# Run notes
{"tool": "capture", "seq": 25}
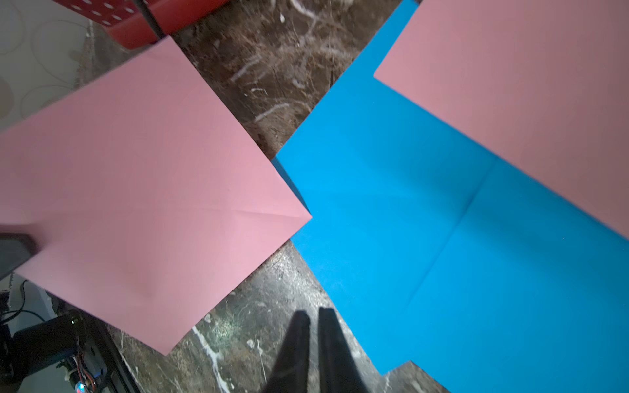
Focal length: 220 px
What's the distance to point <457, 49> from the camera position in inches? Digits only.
5.9
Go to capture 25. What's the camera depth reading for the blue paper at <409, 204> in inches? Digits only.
6.4
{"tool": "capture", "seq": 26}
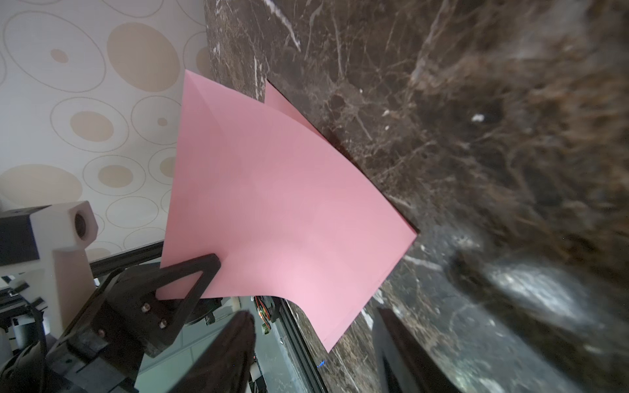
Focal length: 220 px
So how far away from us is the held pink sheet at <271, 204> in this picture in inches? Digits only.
7.3
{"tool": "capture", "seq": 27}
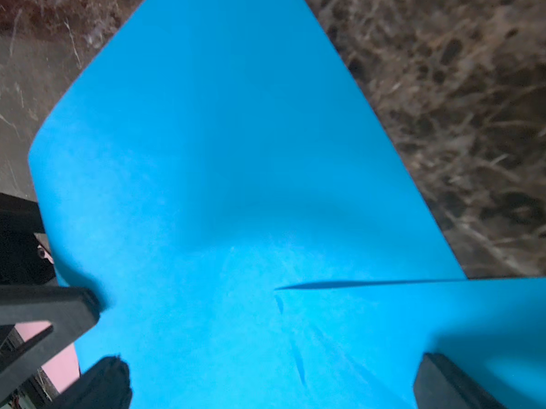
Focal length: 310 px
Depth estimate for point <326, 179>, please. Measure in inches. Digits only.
3.9
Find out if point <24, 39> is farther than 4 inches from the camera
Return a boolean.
True
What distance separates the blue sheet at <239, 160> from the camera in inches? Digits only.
4.3
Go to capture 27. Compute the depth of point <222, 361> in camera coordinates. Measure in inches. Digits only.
5.6
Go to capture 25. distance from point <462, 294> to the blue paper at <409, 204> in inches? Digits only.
2.6
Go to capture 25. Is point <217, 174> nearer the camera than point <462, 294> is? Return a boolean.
False
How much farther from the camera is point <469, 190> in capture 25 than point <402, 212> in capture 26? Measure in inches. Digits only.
1.4
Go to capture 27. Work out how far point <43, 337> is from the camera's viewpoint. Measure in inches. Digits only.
4.4
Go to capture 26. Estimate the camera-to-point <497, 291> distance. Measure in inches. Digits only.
3.3
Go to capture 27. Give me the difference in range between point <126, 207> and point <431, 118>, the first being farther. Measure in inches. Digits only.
1.9
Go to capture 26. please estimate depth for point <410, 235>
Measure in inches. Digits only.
4.3
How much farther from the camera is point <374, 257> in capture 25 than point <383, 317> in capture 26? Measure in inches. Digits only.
3.5
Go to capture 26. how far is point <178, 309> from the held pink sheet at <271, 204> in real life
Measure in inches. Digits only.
4.1
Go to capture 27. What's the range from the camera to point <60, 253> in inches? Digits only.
5.4
